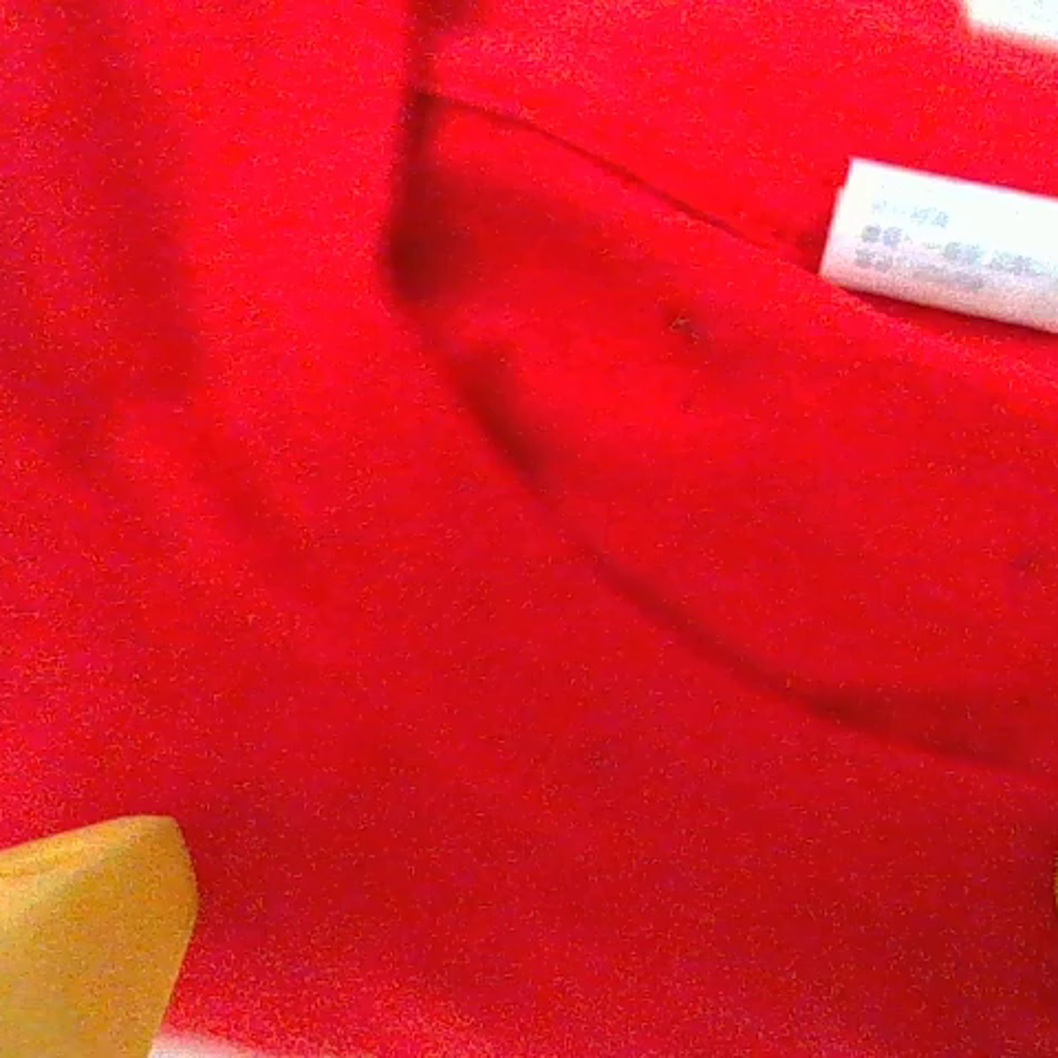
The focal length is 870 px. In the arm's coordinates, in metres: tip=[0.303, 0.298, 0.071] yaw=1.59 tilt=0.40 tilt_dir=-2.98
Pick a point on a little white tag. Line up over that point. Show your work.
Little white tag: pixel (977, 245)
Spot straight below the gripper: (627, 826)
Error right in the picture ≈ 0.040 m
Error up in the picture ≈ 0.066 m
Picture right, in the arm's axes = (cos(yaw), sin(yaw)) = (cos(1.59), sin(1.59)) = (-0.019, 1.000)
Picture up, in the arm's axes = (-sin(yaw), cos(yaw)) = (-1.000, -0.019)
Move = error right × picture right + error up × picture up = 0.040 × (-0.019, 1.000) + 0.066 × (-1.000, -0.019) = (-0.067, 0.039) m
Target = tip + move = (0.303, 0.298) + (-0.067, 0.039) = (0.236, 0.337) m
Length of the move = √((-0.067)² + 0.039²) = 0.078 m
Lined up before moving (within 0.02 m)? 0.078 ≥ 0.02, so no
